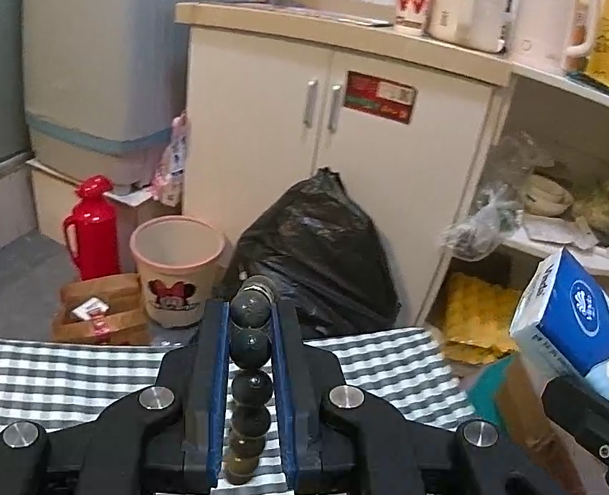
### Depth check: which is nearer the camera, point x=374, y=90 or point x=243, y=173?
point x=374, y=90

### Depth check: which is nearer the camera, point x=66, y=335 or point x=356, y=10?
point x=66, y=335

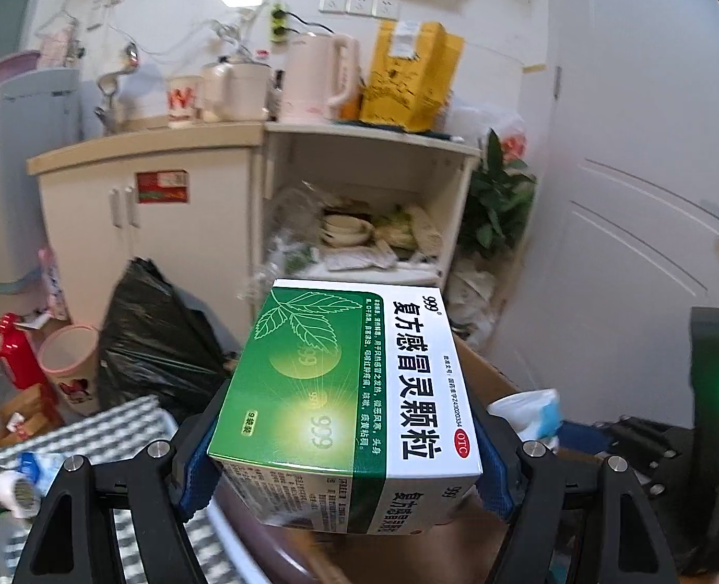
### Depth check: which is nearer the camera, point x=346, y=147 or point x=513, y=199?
point x=513, y=199

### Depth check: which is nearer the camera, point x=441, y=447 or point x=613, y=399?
point x=441, y=447

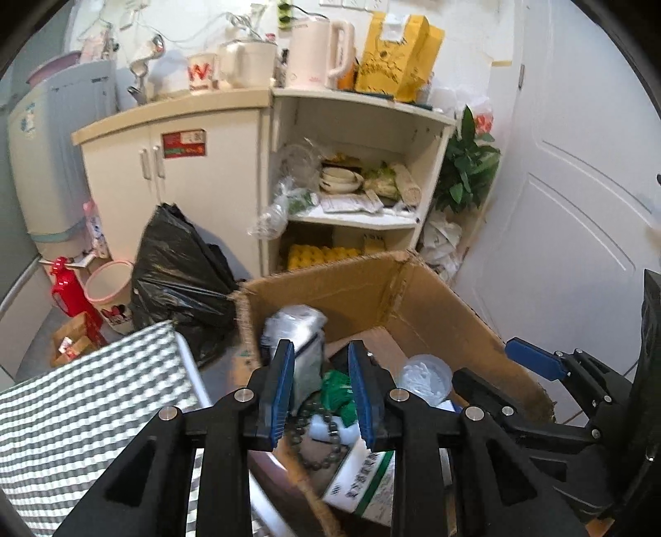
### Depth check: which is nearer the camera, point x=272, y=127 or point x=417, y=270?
point x=417, y=270

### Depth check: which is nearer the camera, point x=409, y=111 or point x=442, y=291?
point x=442, y=291

